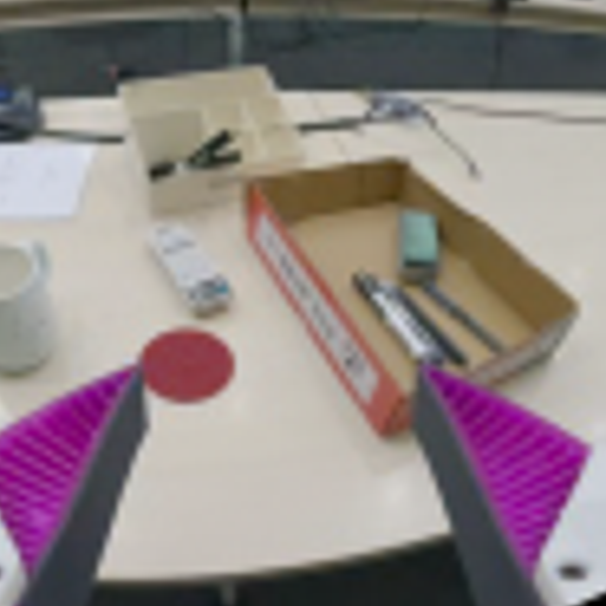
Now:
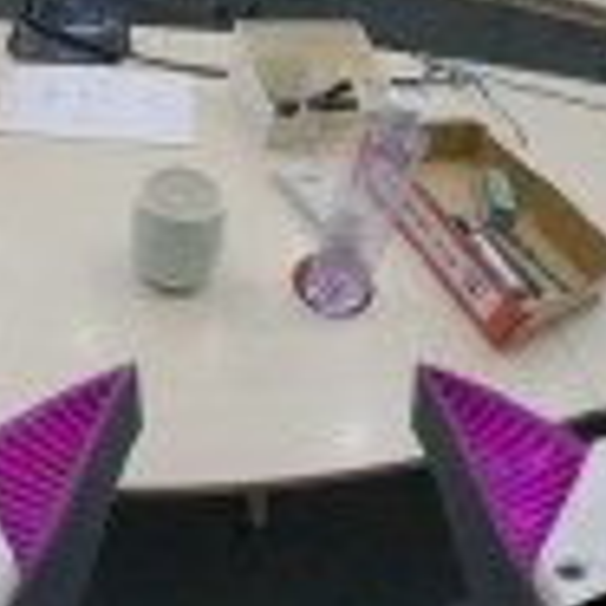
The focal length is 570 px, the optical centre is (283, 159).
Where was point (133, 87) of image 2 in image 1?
[31, 163]
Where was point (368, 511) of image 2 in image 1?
[358, 583]
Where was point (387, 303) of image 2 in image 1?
[257, 381]
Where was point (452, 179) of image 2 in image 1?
[370, 228]
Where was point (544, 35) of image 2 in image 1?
[548, 54]
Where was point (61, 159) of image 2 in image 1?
out of view
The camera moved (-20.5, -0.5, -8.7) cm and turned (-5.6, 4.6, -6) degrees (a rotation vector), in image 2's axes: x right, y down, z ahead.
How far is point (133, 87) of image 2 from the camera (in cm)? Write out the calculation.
Same point in image 1: (31, 163)
Lens distortion: too large to triangulate
Depth by eye ≈ 85.6 cm
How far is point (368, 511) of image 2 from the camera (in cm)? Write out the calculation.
Same point in image 1: (358, 583)
Lens distortion: too large to triangulate
Depth by eye ≈ 111.5 cm
